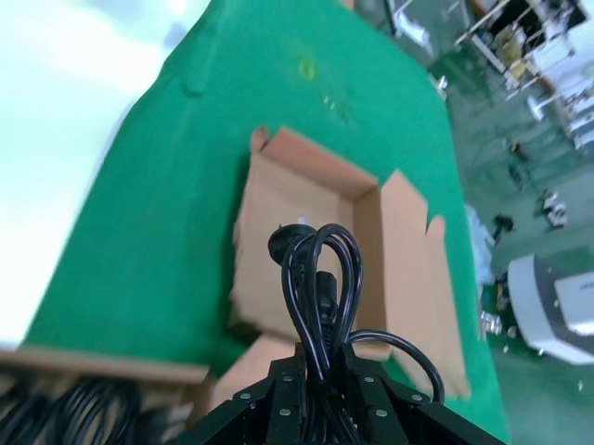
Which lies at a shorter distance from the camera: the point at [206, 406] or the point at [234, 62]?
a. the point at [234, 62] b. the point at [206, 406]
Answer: b
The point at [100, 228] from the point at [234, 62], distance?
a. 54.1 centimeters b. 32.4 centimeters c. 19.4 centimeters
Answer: b
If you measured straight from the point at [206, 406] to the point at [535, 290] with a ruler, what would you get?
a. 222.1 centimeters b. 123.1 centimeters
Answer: a
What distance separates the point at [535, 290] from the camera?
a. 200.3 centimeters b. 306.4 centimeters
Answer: a
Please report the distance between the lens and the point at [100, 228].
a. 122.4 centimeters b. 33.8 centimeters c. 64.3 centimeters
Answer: b
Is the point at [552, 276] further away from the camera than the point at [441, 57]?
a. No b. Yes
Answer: a
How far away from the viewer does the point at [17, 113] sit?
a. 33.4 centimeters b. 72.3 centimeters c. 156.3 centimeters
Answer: a
